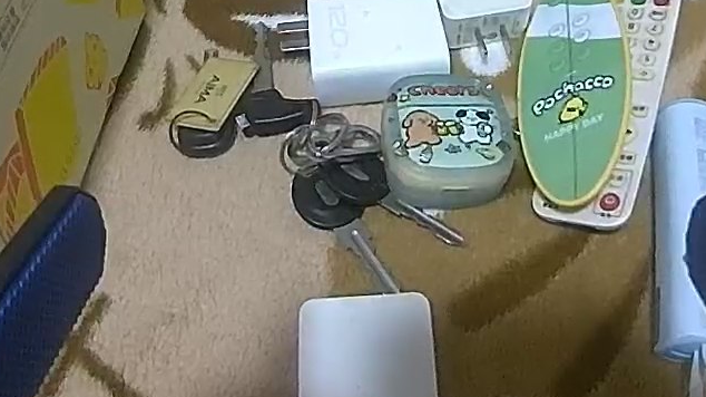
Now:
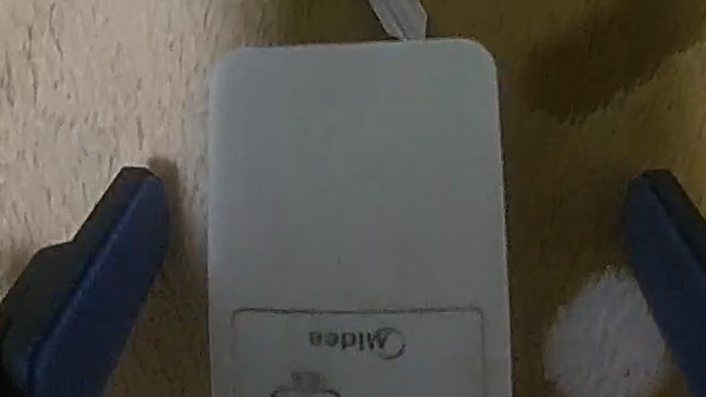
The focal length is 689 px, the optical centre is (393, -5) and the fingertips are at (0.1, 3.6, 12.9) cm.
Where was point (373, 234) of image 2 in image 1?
[375, 375]
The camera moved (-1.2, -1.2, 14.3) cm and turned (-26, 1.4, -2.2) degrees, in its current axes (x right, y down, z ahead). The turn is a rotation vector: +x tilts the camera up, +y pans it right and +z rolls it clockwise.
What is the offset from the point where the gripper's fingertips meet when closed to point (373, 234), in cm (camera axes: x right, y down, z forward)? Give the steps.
Same point in image 1: (375, 375)
Lens distortion: too large to triangulate
Depth: about 10.2 cm
Right of the camera: about -0.3 cm
Down from the camera: about 3.7 cm
Offset = (right, down, depth) - fingertips = (-0.3, 3.7, 10.2) - (0.1, 3.6, 12.9) = (-0.4, 0.1, -2.7) cm
Between the fingers? maybe
